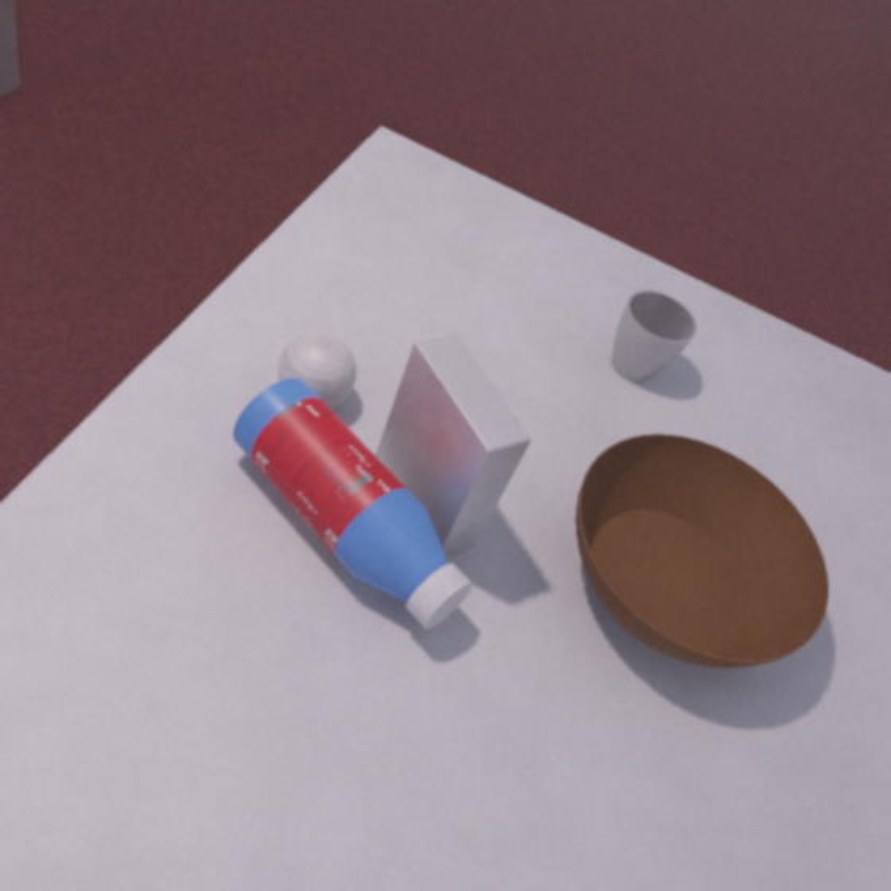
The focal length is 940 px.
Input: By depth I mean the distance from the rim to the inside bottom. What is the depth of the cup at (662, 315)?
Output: 1.8 in.
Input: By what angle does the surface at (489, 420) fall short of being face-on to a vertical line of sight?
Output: 0°.
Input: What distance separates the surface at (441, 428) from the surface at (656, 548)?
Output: 6.2 in.
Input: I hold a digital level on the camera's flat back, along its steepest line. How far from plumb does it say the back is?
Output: 47°.
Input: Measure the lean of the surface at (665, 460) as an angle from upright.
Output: 25°.
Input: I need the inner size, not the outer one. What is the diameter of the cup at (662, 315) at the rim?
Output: 1.7 in.
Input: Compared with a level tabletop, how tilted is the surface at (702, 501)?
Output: 55°.
